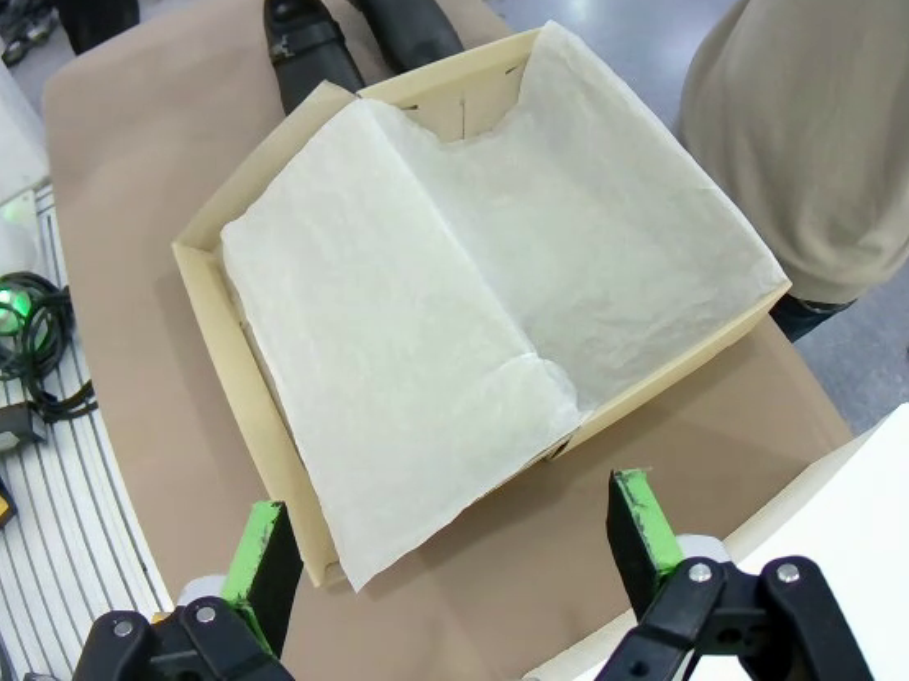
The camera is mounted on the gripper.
Along the image's vertical axis, the paper at (450, 299) is displaced from the black shoe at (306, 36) in this direction: down.
Horizontal move in the image needed to bring the paper at (450, 299) to the black shoe: left.
For the box at (458, 97) versus the paper at (450, 299) in the camera frame, the vertical direction is up.
Carrying the black shoe to the box at (458, 97) means a horizontal move to the right in the frame.
